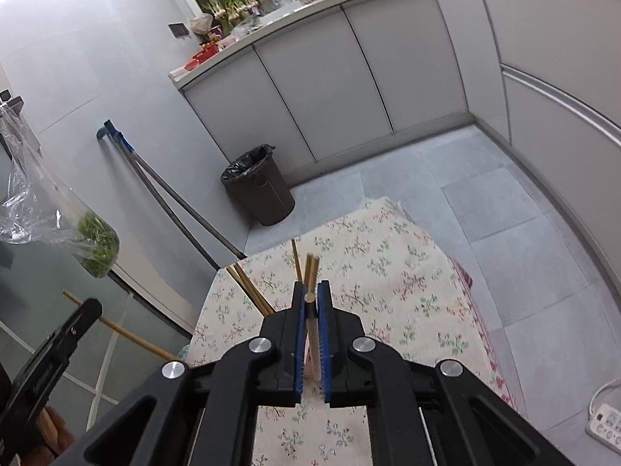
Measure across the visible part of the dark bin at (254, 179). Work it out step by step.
Actual size ~ 37.1 cm
Edge pixels: (242, 155), (281, 220)
Size in the image = sqrt((281 - 242)**2 + (220 - 155)**2) = 76 px
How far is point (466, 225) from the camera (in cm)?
81.6
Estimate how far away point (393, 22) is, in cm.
90.2
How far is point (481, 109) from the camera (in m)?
0.979
